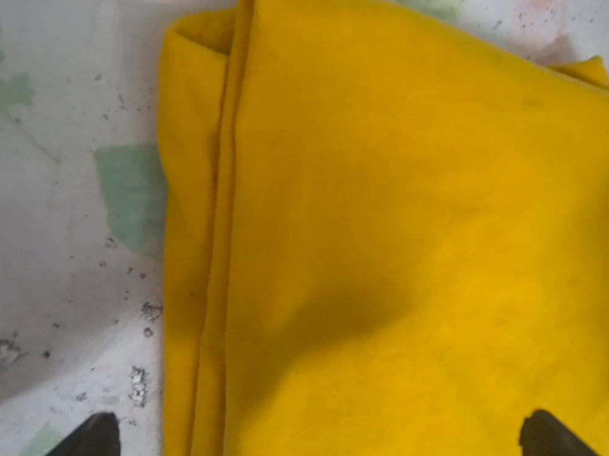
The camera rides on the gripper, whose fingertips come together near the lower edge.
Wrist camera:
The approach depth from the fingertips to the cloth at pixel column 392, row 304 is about 0.04 m.
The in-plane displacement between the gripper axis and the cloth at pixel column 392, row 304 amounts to 0.02 m right and 0.01 m up.
